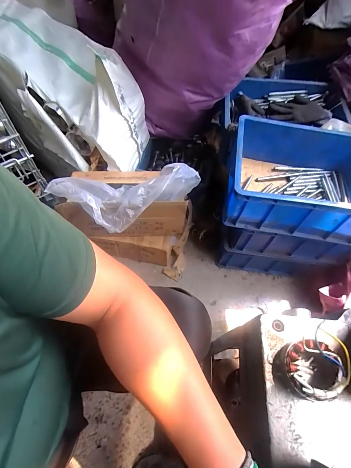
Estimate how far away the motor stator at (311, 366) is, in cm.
38.5
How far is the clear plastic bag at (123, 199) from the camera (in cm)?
66.3
